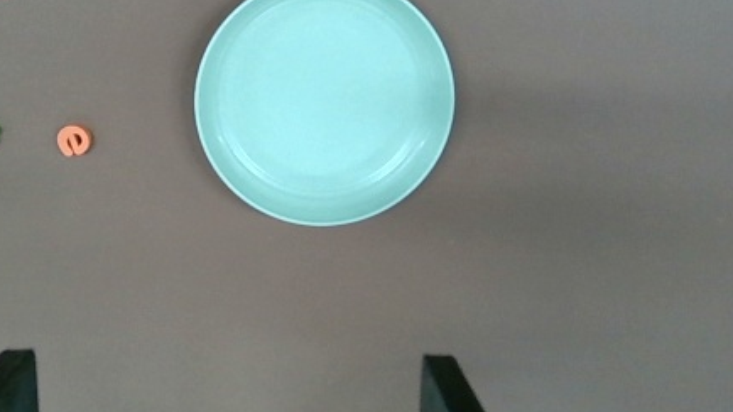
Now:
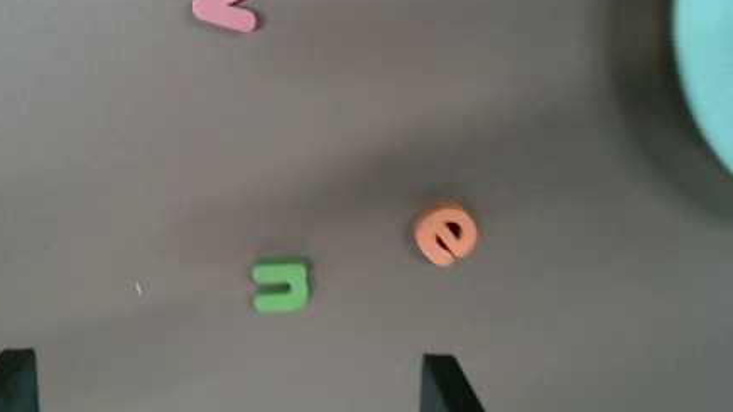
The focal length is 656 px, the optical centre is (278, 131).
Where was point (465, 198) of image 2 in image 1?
[91, 126]
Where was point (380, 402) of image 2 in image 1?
[15, 222]
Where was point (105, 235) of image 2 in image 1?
out of view
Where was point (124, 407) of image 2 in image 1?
out of view
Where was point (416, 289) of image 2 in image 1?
[52, 165]
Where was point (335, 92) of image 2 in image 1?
[40, 44]
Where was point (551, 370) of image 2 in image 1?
[112, 237]
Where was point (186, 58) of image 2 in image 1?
out of view
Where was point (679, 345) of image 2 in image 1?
[182, 248]
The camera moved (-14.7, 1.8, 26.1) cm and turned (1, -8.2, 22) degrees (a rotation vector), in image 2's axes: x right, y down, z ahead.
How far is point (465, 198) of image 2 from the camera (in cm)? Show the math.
Same point in image 1: (91, 126)
Lens distortion: small
Without the rotation = (91, 126) rotated by (-1, 8.2, -22) degrees = (200, 188)
Parallax in x = 200 − 465 = -265 px
Pixels from centre = 200 − 278 = -78 px
Depth = (focal length × move right − pixels from centre × move ahead) / parallax = (656 × (-14.7) − (-78) × 26.1) / (-265) = (-9643.2 − (-2035.8)) / (-265) = -7607.4 / (-265) = 28.7 cm
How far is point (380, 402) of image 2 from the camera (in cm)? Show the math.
Same point in image 1: (15, 222)
Lens distortion: small
Without the rotation = (15, 222) rotated by (-1, 8.2, -22) degrees = (168, 301)
Parallax in x = 168 − 380 = -212 px
Pixels from centre = 168 − 278 = -110 px
Depth = (focal length × move right − pixels from centre × move ahead) / parallax = (656 × (-14.7) − (-110) × 26.1) / (-212) = (-9643.2 − (-2871)) / (-212) = -6772.2 / (-212) = 31.9 cm
